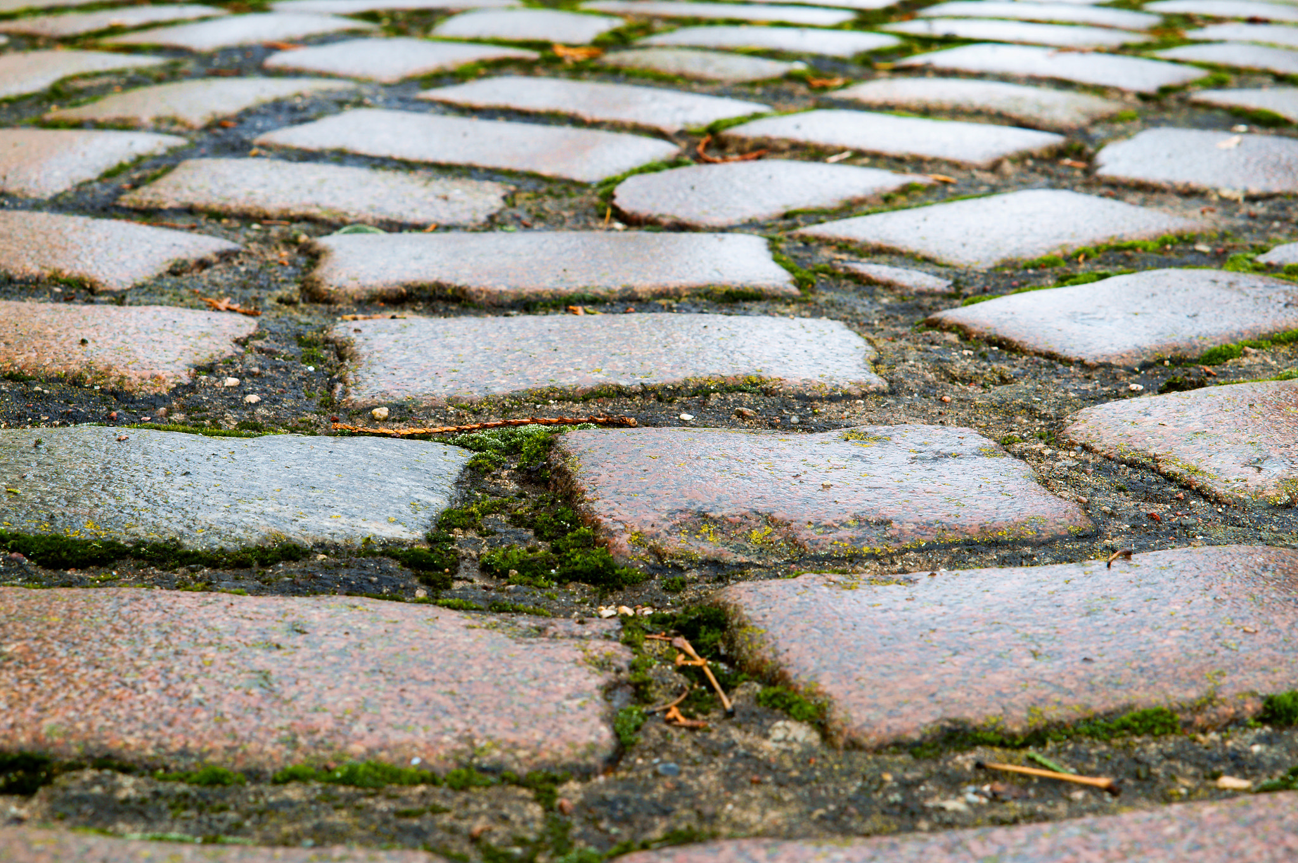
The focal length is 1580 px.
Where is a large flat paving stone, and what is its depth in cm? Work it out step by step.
Position in the image: (600, 357)
Edges: (350, 357), (873, 353)
Size in pixels = sqrt((873 - 350)^2 + (357 - 353)^2) = 523 px
Actual size ≈ 19.0 cm
Depth = focal length * actual size / size in pixels = 1580 * 19.0 / 523 = 57.4 cm
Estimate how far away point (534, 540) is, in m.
0.478
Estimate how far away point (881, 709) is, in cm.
41.3
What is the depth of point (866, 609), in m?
0.443
